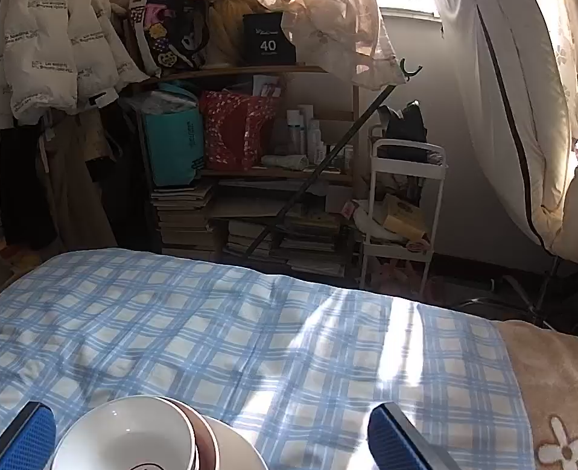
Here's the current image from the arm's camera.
Question: In terms of distance to the camera, which is greater: the spot at pixel (161, 136) or the spot at pixel (297, 447)?
Answer: spot at pixel (161, 136)

Question: In terms of distance to the camera, which is greater: the spot at pixel (291, 286) or the spot at pixel (178, 211)?
Answer: spot at pixel (178, 211)

Question: In terms of distance to the camera, which is greater: the spot at pixel (113, 432) or the spot at pixel (50, 401)?
Answer: spot at pixel (50, 401)

Question: The spot at pixel (136, 178) is less than 200 centimetres from camera, true? Return a boolean.
Answer: true

Question: Let me check the distance from the spot at pixel (161, 136) to the spot at pixel (113, 432). Answer in centimeters. Just the number.
Answer: 97

Question: I want to know how far the spot at pixel (297, 447) is from the spot at pixel (178, 211). Answer in centimeters. Just the number.
Answer: 101

